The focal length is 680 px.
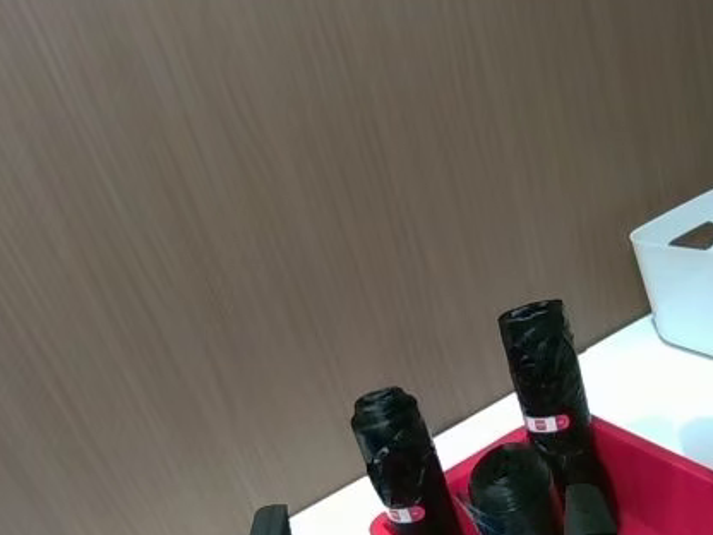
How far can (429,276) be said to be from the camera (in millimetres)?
617

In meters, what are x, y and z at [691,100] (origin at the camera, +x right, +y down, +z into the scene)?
(0.362, -0.181, 0.713)

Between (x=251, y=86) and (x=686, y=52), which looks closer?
(x=251, y=86)

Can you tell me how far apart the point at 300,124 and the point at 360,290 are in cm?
14.9

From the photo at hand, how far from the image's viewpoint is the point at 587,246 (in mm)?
685

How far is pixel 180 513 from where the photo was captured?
55.2 cm

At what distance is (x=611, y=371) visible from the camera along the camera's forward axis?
66.4 cm

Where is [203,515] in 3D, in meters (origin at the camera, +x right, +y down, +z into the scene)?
(-0.127, 0.206, 0.560)

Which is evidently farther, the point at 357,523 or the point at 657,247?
the point at 657,247

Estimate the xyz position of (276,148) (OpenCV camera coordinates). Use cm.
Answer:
(-6.3, -9.5, 55.0)

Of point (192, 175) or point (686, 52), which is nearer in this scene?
point (192, 175)

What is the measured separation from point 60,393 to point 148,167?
180mm

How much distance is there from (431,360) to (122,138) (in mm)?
325

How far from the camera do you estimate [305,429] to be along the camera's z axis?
588 millimetres

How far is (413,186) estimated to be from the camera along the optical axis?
0.600 metres

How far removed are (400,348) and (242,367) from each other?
0.145 meters

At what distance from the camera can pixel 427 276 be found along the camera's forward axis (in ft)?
2.022

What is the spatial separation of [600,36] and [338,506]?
51.1 cm

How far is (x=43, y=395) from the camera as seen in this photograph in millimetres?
504

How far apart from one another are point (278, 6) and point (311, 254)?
0.645ft

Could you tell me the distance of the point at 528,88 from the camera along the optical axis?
0.632 meters

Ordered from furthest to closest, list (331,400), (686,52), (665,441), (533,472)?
1. (686,52)
2. (331,400)
3. (665,441)
4. (533,472)

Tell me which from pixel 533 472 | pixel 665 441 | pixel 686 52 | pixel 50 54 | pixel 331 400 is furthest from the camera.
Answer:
pixel 686 52
